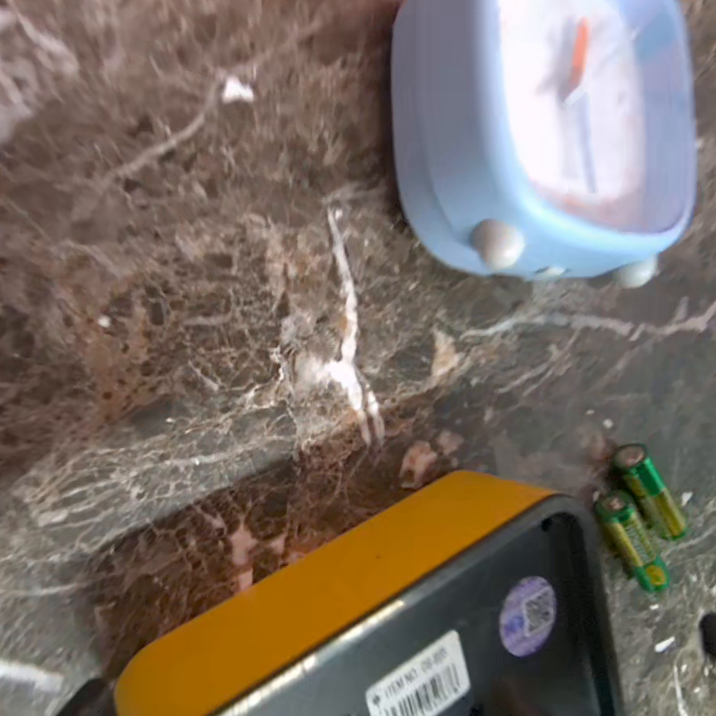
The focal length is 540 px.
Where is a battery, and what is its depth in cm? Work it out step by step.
Location: (665, 517)
Edges: (623, 445), (677, 538)
Size in pixels = √((677 − 623)² + (538 − 445)²) = 108 px
Physical size ≈ 4.9 cm
Distance = focal length × physical size ÷ size in pixels = 540 × 4.9 ÷ 108 = 24.5 cm
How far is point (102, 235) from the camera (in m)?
0.138
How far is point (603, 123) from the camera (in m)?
0.158
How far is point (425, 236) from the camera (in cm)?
16.0
